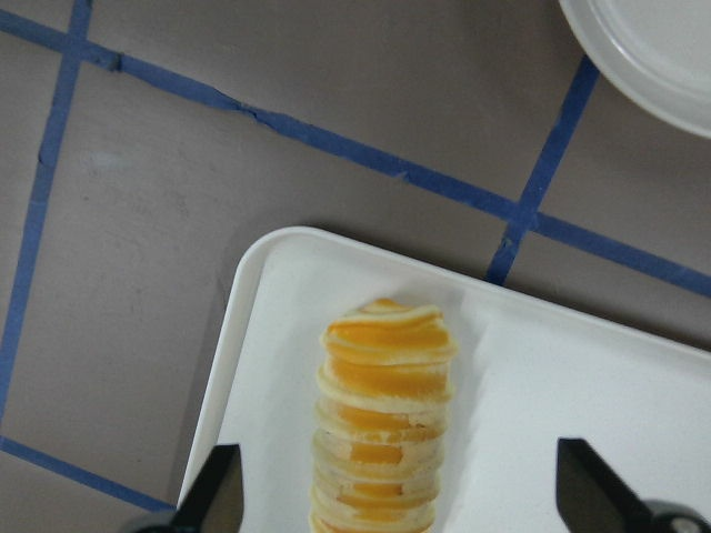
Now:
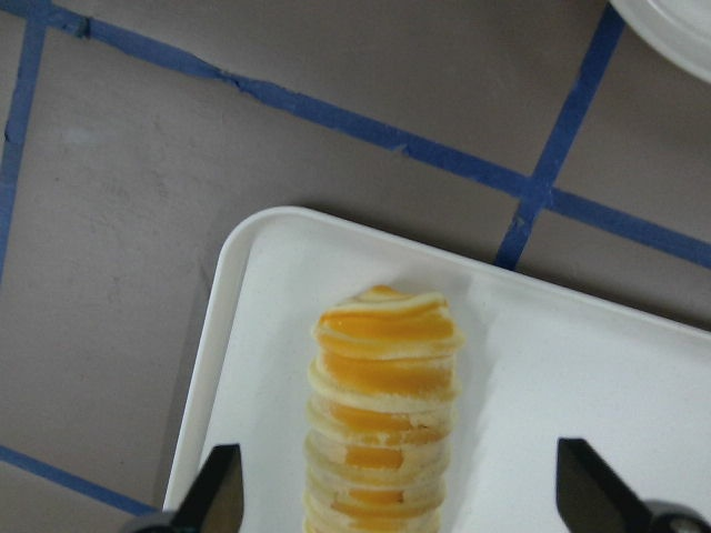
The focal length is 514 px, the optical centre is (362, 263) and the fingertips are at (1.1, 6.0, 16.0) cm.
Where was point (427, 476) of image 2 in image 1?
[423, 471]
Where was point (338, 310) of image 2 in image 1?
[345, 320]
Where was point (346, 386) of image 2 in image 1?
[351, 389]
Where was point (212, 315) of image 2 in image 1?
[228, 325]
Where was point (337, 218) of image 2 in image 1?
[343, 237]
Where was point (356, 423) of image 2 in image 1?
[360, 422]
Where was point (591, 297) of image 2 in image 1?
[572, 310]
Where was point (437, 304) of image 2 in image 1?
[433, 316]
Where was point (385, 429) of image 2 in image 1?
[387, 428]
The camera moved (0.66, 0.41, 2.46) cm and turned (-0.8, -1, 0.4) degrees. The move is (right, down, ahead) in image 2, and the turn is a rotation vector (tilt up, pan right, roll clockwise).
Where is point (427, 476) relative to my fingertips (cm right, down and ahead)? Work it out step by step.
Match in image 1: (423, 471)
Lens distortion: small
Without the rotation = (423, 471) rotated by (0.8, 1, -0.4) degrees = (433, 463)
Shift in y = 463 - 476 = -13 px
Pixels from centre = 463 - 263 = 200 px
Depth = (focal length * move down - pixels from centre * move ahead) / shift = (514 * 0.41 - 200 * 2.46) / (-13) = (210.74 - 492) / (-13) = -281.26 / (-13) = 21.6 cm
Right of the camera = (x - centre x) * depth / focal length = (427 - 362) * 21.6 / 514 = 2.7 cm
Down from the camera = (y - centre y) * depth / focal length = (476 - 263) * 21.6 / 514 = 9.0 cm
From the fingertips = (right, down, depth) - fingertips = (2.7, 9.0, 21.6) - (1.1, 6.0, 16.0) = (1.6, 3.0, 5.6) cm
Between the fingers? no
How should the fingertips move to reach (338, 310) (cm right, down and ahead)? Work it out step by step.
Match in image 1: (345, 320)
Lens distortion: small
Without the rotation = (345, 320) rotated by (0.8, 1, -0.4) degrees = (354, 313)
Shift in x = 354 - 338 = 16 px
Pixels from centre = 354 - 362 = -8 px
Depth = (focal length * move right - pixels from centre * move ahead) / shift = (514 * 0.66 - (-8) * 2.46) / 16 = (339.24 - (-19.68)) / 16 = 358.92 / 16 = 22.4 cm
Right of the camera = (x - centre x) * depth / focal length = (338 - 362) * 22.4 / 514 = -1.0 cm
Down from the camera = (y - centre y) * depth / focal length = (310 - 263) * 22.4 / 514 = 2.0 cm
From the fingertips = (right, down, depth) - fingertips = (-1.0, 2.0, 22.4) - (1.1, 6.0, 16.0) = (-2.1, -4.0, 6.4) cm
Between the fingers? no
